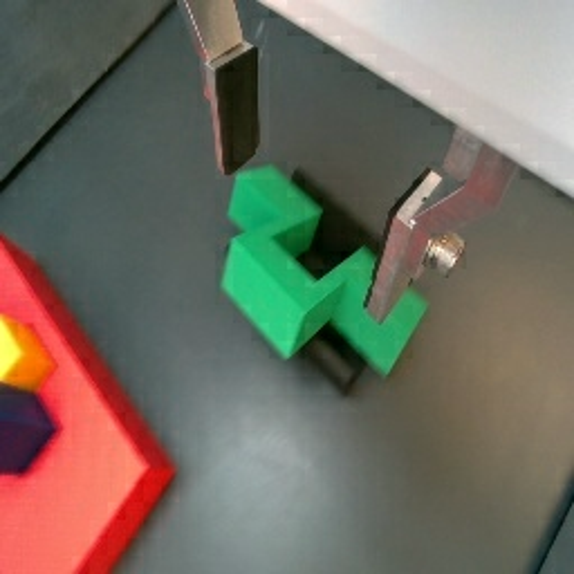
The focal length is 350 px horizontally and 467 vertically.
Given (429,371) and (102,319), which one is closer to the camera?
(429,371)

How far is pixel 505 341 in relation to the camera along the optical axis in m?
0.276

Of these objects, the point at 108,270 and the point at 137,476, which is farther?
the point at 108,270

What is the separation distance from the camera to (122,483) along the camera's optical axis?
0.228m

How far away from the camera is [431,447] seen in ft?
0.855

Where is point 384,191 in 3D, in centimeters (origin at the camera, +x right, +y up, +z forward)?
(9.8, 6.9, 32.9)

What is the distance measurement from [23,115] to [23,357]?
0.257 m

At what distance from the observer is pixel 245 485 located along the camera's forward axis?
10.59 inches

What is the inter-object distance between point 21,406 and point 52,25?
329 millimetres

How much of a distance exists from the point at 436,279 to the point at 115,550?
0.972 ft

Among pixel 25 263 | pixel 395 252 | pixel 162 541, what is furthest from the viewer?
pixel 25 263

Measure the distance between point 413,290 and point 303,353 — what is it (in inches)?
4.01

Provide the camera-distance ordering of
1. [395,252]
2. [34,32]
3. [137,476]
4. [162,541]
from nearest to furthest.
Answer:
[395,252] < [137,476] < [162,541] < [34,32]

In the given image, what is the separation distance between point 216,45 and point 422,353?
0.229 metres

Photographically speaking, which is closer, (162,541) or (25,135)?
(162,541)

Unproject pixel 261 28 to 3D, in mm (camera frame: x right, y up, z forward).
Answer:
(-23, 234, 415)

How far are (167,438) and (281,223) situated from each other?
16.1 centimetres

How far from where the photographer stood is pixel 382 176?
1.097 ft

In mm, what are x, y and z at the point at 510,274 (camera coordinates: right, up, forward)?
(193, 9, 292)

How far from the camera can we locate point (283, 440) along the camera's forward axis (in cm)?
27.5

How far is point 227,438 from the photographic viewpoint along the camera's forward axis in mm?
281

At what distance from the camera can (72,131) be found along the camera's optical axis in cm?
40.4

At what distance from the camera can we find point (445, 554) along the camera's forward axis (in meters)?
0.240
